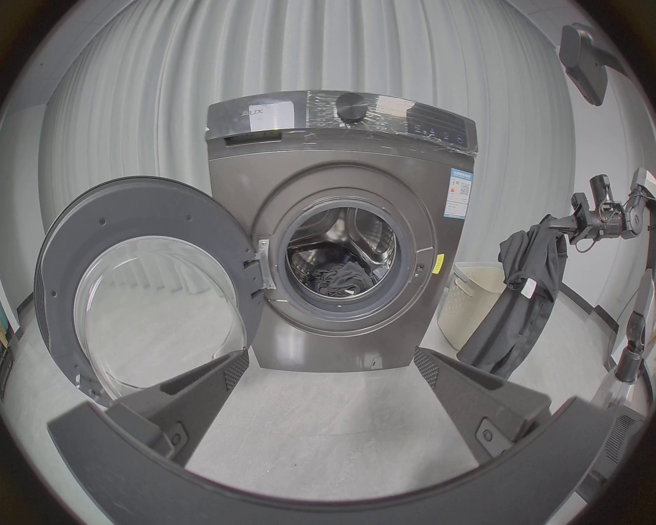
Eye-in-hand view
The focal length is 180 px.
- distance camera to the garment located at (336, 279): 56 centimetres.
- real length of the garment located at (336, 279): 20 centimetres.
